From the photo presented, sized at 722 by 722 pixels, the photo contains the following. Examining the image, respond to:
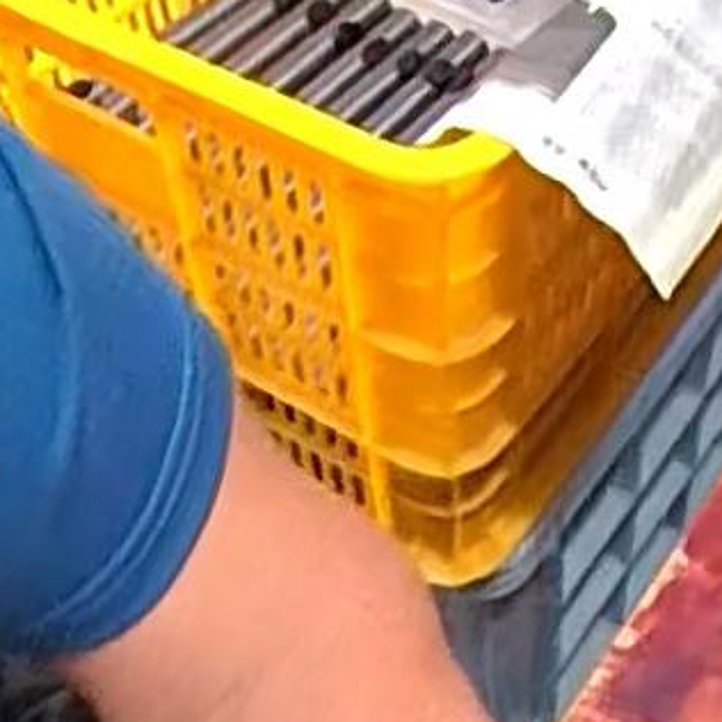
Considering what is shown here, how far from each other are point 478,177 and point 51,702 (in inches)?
9.62

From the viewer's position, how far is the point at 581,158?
0.57 meters

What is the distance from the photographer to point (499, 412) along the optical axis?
28.32 inches

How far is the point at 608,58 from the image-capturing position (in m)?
0.61

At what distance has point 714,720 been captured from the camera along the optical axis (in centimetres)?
38.8

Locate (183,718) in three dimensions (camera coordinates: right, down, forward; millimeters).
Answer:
(-36, 73, 323)

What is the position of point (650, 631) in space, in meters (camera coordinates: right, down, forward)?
(0.078, 0.072, 0.406)

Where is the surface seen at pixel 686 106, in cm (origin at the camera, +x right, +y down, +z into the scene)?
(13.5, -10.5, 60.9)

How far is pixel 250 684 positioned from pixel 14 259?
0.332 ft

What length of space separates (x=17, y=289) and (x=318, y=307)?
42.5cm

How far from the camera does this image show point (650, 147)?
0.58 m

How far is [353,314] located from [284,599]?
0.34 meters

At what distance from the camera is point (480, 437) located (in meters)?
0.72

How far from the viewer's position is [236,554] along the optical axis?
33.5 centimetres

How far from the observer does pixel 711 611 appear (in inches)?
16.00

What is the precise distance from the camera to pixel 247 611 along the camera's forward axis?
1.076 ft
